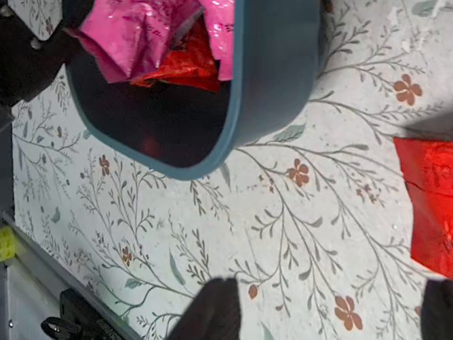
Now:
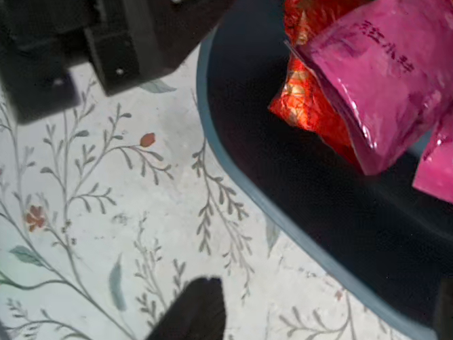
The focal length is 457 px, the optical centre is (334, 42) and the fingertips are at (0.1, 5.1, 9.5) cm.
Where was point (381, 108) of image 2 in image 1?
[116, 37]
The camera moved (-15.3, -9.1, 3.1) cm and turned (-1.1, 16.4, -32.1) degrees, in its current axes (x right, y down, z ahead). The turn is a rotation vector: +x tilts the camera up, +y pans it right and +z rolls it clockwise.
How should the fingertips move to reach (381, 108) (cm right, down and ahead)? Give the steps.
Same point in image 1: (116, 37)
Lens distortion: small
Corrected for the turn = (116, 37) rotated by (1.1, -16.4, 32.1) degrees = (-19, -152)
Parallax in x = -19 - 381 = -400 px
Pixels from centre = -19 - 334 = -353 px
Depth = (focal length × move right - pixels from centre × move ahead) / parallax = (457 × (-15.3) - (-353) × 3.1) / (-400) = (-6992.1 - (-1094.3)) / (-400) = -5897.8 / (-400) = 14.7 cm
Right of the camera = (x - centre x) × depth / focal length = (381 - 334) × 14.7 / 457 = 1.5 cm
Down from the camera = (y - centre y) × depth / focal length = (108 - 42) × 14.7 / 457 = 2.1 cm
Offset = (right, down, depth) - fingertips = (1.5, 2.1, 14.7) - (0.1, 5.1, 9.5) = (1.4, -3.0, 5.2) cm
Is that point where the fingertips would close? no
